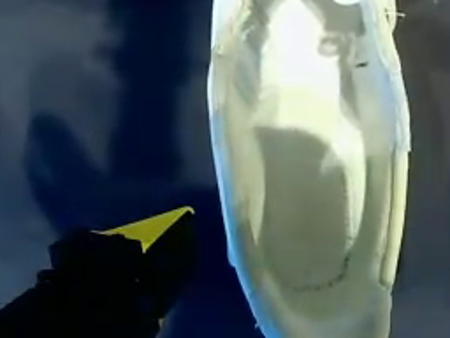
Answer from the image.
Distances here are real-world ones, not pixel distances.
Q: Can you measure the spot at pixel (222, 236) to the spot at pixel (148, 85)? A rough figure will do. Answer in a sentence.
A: The 3D distance between the spot at pixel (222, 236) and the spot at pixel (148, 85) comes to 106 mm.
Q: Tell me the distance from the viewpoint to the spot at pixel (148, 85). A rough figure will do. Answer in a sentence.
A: The picture puts the spot at pixel (148, 85) at a depth of 235 mm.
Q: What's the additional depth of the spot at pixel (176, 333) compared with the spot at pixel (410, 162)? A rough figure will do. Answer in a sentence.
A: The additional distance from the camera to the spot at pixel (176, 333), beyond the spot at pixel (410, 162), is 35 mm.
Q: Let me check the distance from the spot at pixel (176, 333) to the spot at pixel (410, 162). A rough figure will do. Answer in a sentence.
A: The distance from the spot at pixel (176, 333) to the spot at pixel (410, 162) is 197 mm.
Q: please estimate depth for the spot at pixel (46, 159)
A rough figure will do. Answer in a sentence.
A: The distance between the lens and the spot at pixel (46, 159) is 253 mm.
